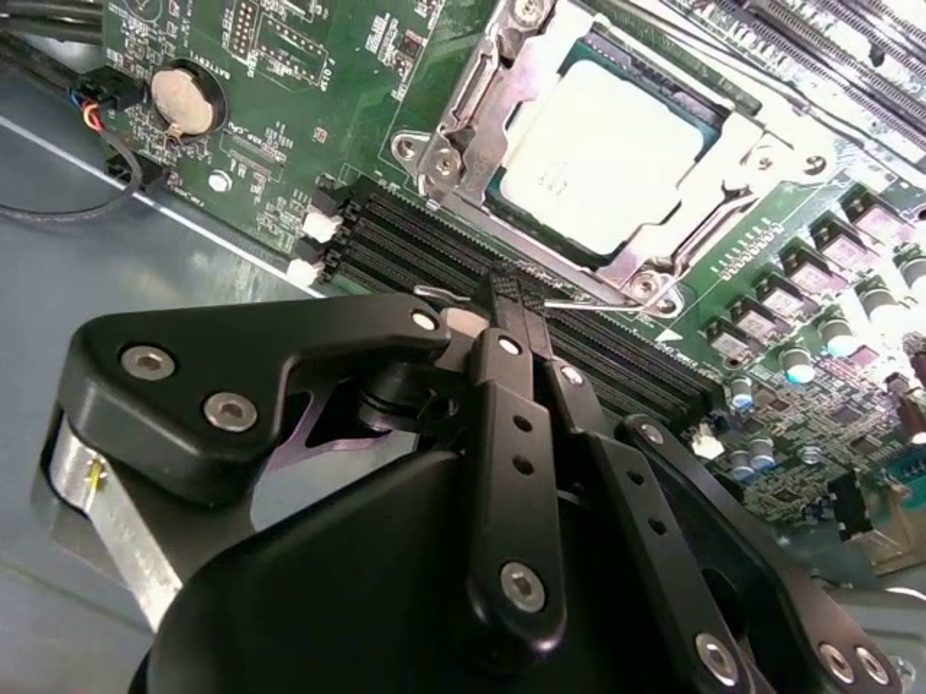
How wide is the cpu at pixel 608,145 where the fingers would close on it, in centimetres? 4.4 centimetres.
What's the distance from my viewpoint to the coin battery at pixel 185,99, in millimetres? 170 millimetres.
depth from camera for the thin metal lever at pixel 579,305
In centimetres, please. 18.6 centimetres.
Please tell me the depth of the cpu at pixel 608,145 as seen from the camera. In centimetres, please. 14.7 centimetres.
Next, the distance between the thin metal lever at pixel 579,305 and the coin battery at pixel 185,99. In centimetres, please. 13.6 centimetres.
